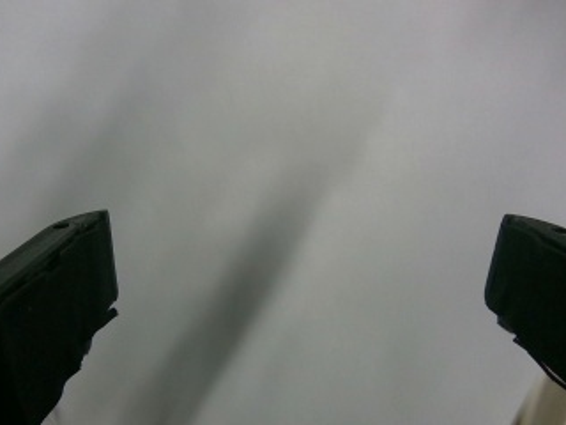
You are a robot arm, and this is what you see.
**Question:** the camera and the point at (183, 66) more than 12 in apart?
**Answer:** no

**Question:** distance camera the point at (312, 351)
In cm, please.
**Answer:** 17.7 cm

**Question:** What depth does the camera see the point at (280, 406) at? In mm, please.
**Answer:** 175 mm

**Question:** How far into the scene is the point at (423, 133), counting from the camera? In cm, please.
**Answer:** 18.7 cm

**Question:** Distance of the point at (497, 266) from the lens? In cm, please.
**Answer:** 8.6 cm

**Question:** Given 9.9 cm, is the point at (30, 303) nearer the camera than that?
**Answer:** yes

